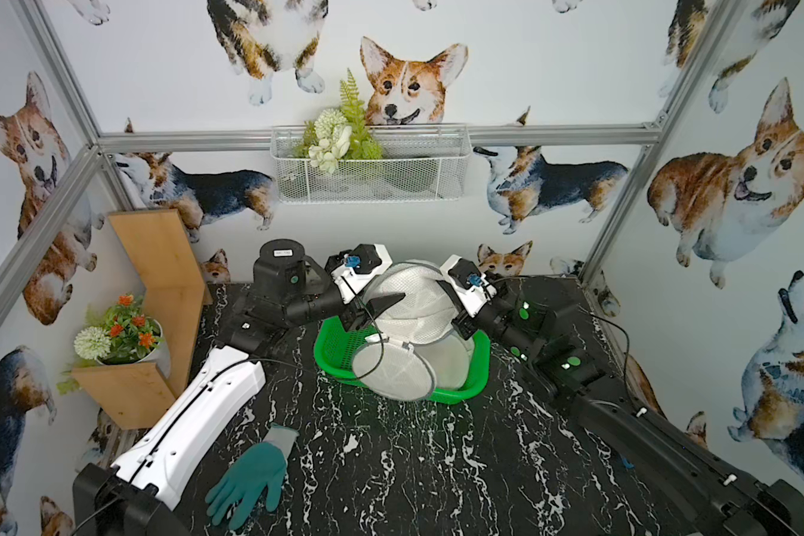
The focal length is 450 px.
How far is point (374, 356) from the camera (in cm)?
78.4
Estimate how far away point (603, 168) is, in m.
1.021
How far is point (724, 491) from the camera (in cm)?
43.1
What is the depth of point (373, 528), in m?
0.829
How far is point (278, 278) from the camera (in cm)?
53.7
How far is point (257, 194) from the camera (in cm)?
106.4
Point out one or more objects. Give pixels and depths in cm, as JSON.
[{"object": "wooden shelf", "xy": [161, 253], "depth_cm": 105.0}, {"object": "white artificial flowers with fern", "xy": [334, 136], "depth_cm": 80.7}, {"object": "green work glove", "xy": [257, 466], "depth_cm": 91.1}]
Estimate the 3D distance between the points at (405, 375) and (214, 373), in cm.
37.1
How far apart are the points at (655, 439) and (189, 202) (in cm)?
102.7
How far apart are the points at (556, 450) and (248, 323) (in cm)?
71.1
